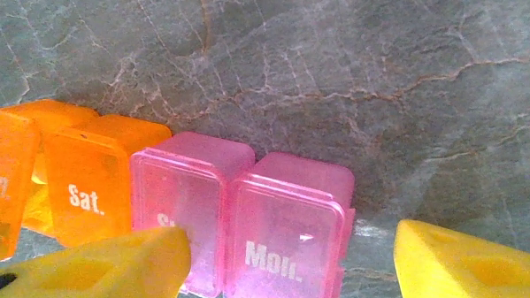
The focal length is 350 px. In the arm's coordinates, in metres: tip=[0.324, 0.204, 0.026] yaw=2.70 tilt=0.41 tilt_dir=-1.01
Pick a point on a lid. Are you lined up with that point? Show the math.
Lid: at (289, 226)
Where the gripper would land: (288, 236)
Gap right in the image ≈ 0.005 m
Gap up in the image ≈ 0.011 m
Image right, in the arm's axes = (cos(yaw), sin(yaw)) = (cos(2.70), sin(2.70)) = (-0.904, 0.427)
Image up, in the arm's axes = (-sin(yaw), cos(yaw)) = (-0.427, -0.904)
Move = gap right × image right + gap up × image up = 0.005 × (-0.904, 0.427) + 0.011 × (-0.427, -0.904) = (-0.009, -0.008) m
Goal = tip + move = (0.324, 0.204) + (-0.009, -0.008) = (0.315, 0.196) m
Length of the move = √((-0.009)² + (-0.008)²) = 0.012 m
Lined up (within 0.02 m)? 0.012 < 0.02, so yes
